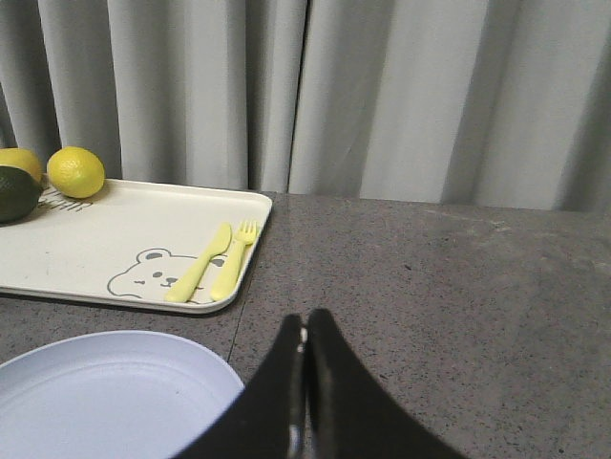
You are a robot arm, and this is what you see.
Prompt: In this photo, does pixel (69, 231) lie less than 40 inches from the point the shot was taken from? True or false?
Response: True

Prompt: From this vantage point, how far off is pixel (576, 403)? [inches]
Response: 14.5 inches

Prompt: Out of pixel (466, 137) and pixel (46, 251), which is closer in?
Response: Pixel (46, 251)

